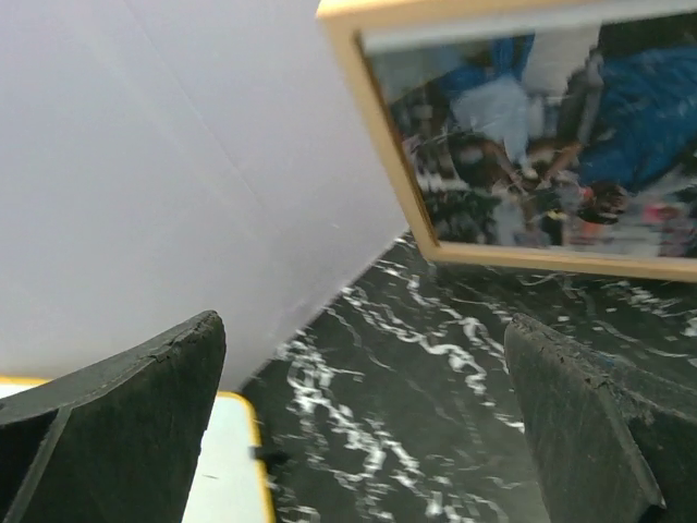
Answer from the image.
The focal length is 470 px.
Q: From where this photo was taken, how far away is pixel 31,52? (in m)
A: about 0.368 m
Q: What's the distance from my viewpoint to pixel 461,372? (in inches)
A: about 20.1 in
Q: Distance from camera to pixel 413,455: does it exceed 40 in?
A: nope
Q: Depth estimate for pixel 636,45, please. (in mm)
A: about 285 mm
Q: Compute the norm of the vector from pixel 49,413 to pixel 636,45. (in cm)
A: about 34.9 cm
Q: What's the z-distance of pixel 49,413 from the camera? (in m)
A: about 0.074 m
